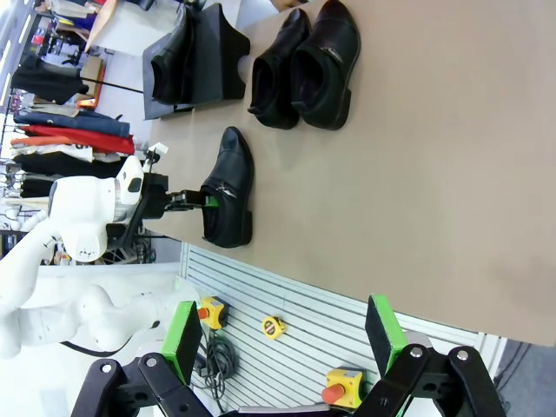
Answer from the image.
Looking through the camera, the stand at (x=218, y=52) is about 65.5 cm away.
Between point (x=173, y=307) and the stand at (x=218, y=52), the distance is 76.3 cm.
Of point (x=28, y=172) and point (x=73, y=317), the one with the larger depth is point (x=28, y=172).
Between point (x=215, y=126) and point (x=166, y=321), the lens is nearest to point (x=215, y=126).
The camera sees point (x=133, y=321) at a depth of 85.0 cm.
